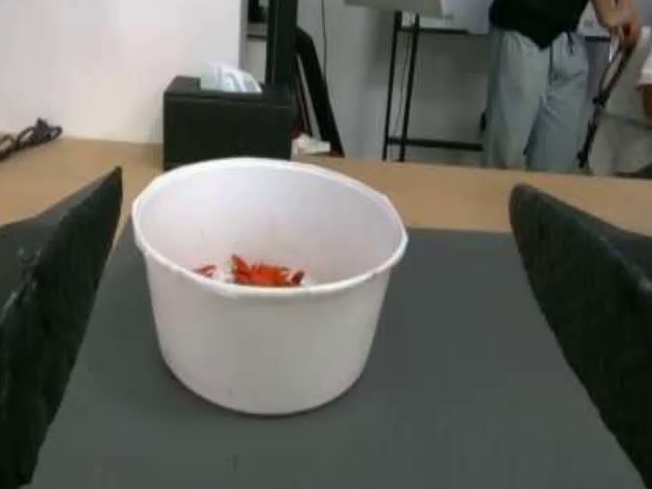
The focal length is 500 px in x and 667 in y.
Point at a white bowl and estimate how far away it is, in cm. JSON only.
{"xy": [271, 292], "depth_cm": 32.6}
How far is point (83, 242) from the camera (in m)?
0.107
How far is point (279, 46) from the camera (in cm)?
99.1
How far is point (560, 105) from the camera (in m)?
2.180
